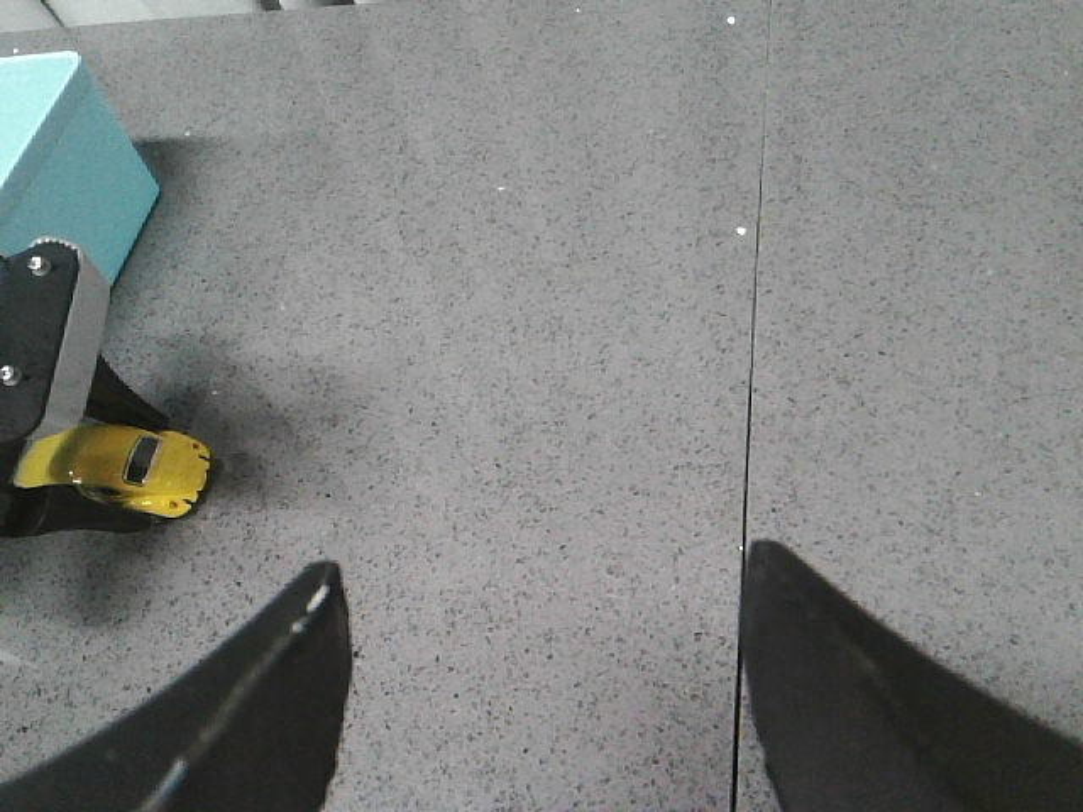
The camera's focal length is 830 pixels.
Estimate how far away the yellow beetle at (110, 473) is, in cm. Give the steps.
True span: about 3.7 cm
Edges: (105, 501), (121, 426)
Span in pixels = sqrt((121 - 105)^2 + (501 - 426)^2) = 77 px
Depth = focal length * true span / span in pixels = 830 * 3.7 / 77 = 39.9 cm
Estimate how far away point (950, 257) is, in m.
0.42
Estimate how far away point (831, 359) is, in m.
0.40
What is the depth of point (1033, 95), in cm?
46.8
